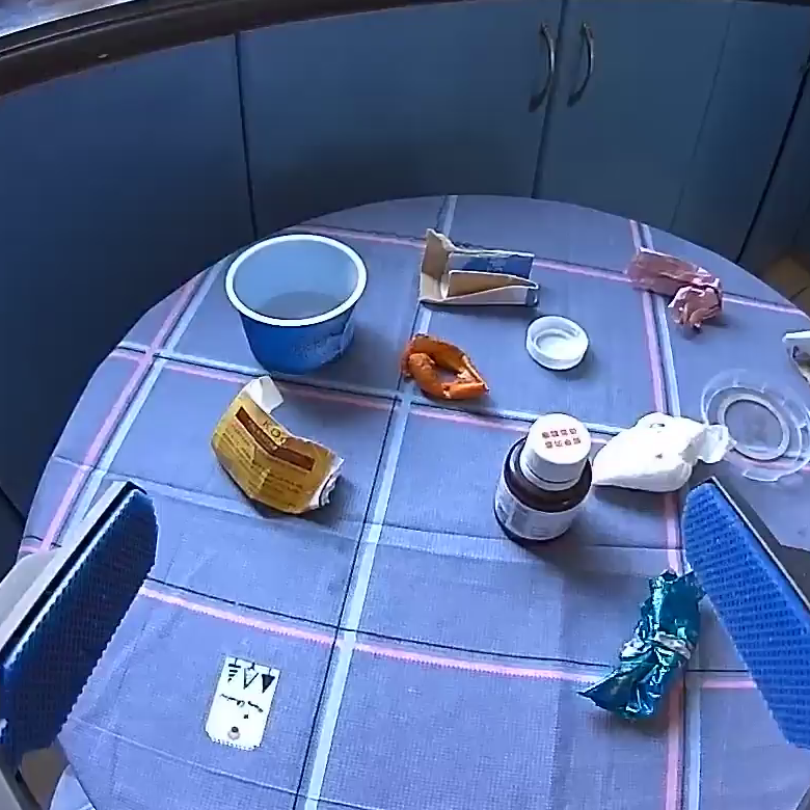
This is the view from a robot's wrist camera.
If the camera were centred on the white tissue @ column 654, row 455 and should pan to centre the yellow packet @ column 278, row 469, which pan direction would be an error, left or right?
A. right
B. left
A

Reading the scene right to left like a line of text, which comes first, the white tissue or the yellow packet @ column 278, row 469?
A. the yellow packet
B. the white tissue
B

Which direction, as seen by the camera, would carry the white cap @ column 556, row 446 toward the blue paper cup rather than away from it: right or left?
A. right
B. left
B

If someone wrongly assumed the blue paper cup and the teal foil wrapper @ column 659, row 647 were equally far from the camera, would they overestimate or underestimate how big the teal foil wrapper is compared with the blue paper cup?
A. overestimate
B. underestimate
A

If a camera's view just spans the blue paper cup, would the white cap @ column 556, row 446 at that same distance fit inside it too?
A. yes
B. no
A

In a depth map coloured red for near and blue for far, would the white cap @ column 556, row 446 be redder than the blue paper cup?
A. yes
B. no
A

